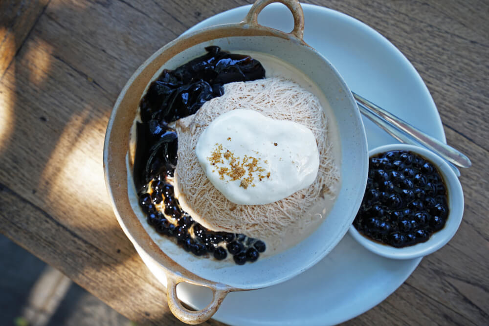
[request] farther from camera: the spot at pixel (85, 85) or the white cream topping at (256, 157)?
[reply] the spot at pixel (85, 85)
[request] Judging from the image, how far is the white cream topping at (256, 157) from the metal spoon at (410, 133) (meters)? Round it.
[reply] I'd say 0.13 m.
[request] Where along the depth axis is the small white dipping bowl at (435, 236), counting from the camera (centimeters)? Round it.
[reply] Roughly 28 cm.
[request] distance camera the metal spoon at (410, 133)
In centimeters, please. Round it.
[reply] Roughly 29 cm from the viewpoint.
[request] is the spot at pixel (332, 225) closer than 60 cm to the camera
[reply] Yes
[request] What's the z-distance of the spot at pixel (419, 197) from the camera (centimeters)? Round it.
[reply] 28 cm from the camera.
